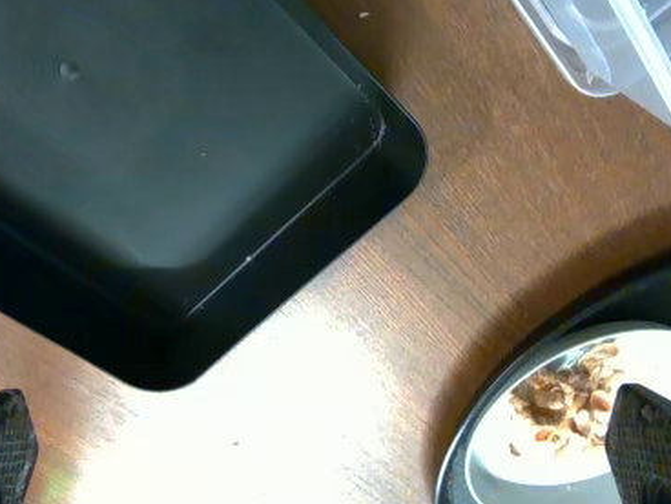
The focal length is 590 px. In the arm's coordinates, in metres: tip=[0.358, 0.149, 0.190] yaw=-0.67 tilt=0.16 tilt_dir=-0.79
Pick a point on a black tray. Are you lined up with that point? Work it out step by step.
Black tray: at (55, 95)
Where the gripper would land: (258, 84)
Offset right in the picture ~ -0.091 m
Offset up in the picture ~ -0.002 m
Picture right, in the arm's axes = (cos(yaw), sin(yaw)) = (cos(-0.67), sin(-0.67)) = (0.784, -0.621)
Picture up, in the arm's axes = (-sin(yaw), cos(yaw)) = (0.621, 0.784)
Move = offset right * picture right + offset up * picture up = -0.091 * (0.784, -0.621) + (-0.002) * (0.621, 0.784) = (-0.073, 0.055) m
New position = tip + move = (0.358, 0.149) + (-0.073, 0.055) = (0.285, 0.204) m
Length of the move = sqrt((-0.073)**2 + 0.055**2) = 0.091 m
Lined up (within 0.02 m)? 0.091 >= 0.02, so no
